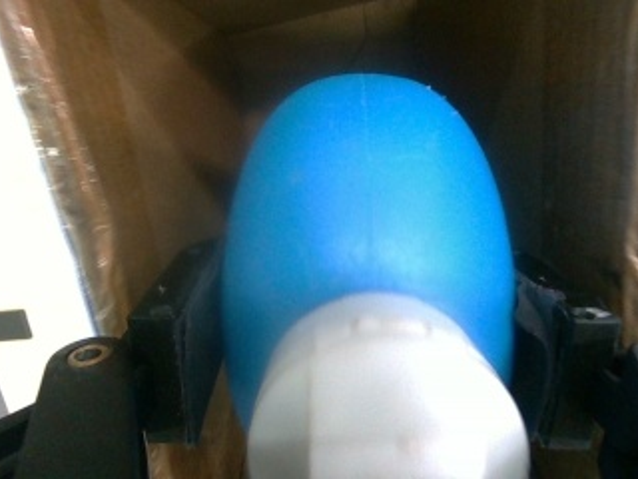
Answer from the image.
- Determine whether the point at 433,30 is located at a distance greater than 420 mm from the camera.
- No.
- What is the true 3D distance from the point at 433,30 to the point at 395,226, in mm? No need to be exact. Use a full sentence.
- The estimated distance from the point at 395,226 to the point at 433,30 is 153 mm.
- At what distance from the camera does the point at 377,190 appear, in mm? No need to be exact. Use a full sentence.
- In camera coordinates, the point at 377,190 has a depth of 73 mm.
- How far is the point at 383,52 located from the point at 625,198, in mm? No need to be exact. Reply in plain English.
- Straight-line distance, the point at 383,52 to the point at 625,198: 170 mm.
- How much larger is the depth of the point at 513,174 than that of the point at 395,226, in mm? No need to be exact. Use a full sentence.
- Subtracting the depth of the point at 395,226 from that of the point at 513,174 gives 47 mm.
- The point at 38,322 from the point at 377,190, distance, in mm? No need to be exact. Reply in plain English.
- Straight-line distance, the point at 38,322 to the point at 377,190: 293 mm.
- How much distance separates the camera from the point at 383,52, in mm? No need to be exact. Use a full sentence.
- Along the camera's viewing axis, the point at 383,52 is 219 mm out.
